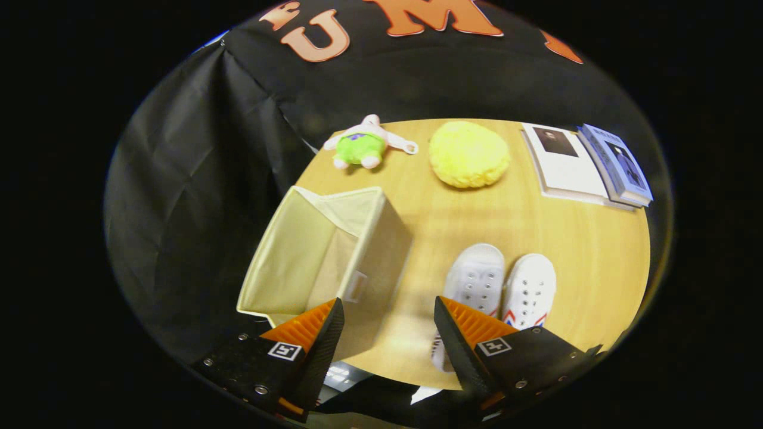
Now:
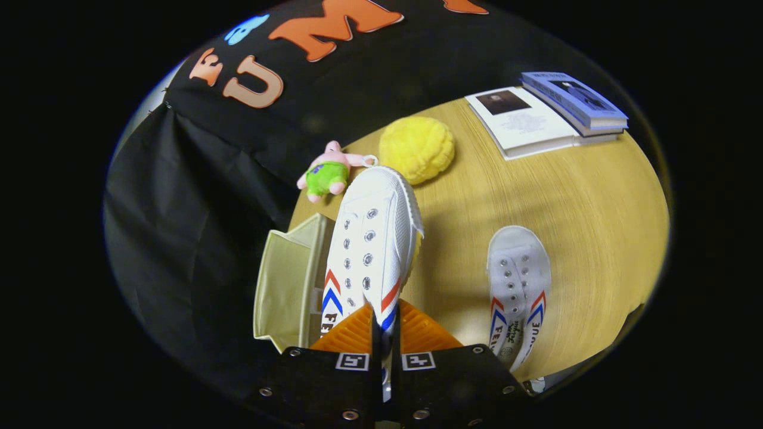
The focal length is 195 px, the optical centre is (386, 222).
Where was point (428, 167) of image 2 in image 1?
[481, 177]
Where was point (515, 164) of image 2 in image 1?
[548, 201]
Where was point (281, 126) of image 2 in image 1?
[323, 82]
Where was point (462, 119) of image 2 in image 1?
[511, 141]
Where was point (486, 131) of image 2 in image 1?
[532, 163]
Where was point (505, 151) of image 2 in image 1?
[546, 188]
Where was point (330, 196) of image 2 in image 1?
[355, 167]
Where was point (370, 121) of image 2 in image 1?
[418, 107]
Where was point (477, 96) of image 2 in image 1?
[534, 127]
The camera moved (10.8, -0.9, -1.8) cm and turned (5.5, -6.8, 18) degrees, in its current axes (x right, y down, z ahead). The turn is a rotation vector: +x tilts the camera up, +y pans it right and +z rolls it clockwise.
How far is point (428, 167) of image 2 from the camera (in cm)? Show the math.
Same point in image 1: (481, 177)
Lens distortion: too large to triangulate
Estimated depth ≈ 33.5 cm
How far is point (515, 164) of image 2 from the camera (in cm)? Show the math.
Same point in image 1: (548, 201)
Lens distortion: too large to triangulate
Estimated depth ≈ 28.7 cm
